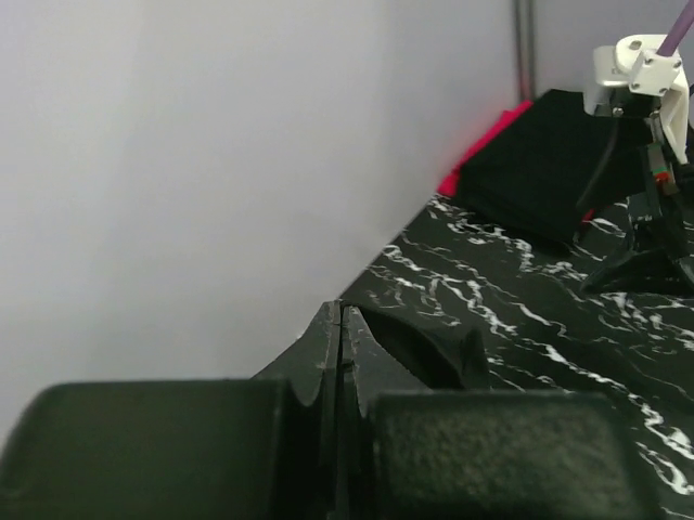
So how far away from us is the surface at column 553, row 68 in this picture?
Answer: 30.6 in.
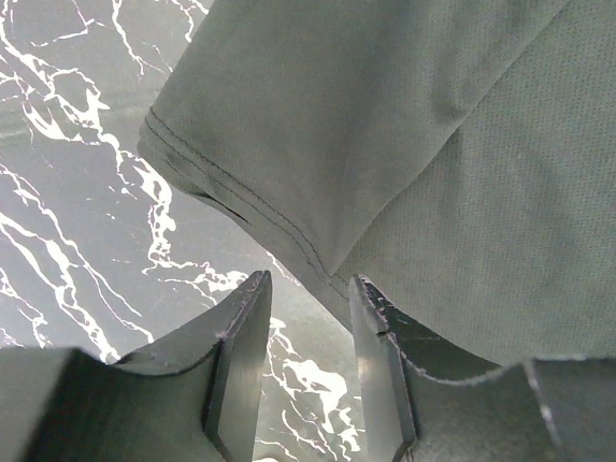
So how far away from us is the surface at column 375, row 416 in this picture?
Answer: 3.7 in.
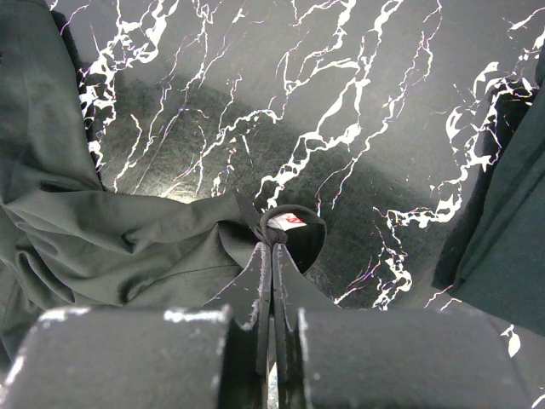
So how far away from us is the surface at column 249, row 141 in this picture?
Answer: 12.3 in.
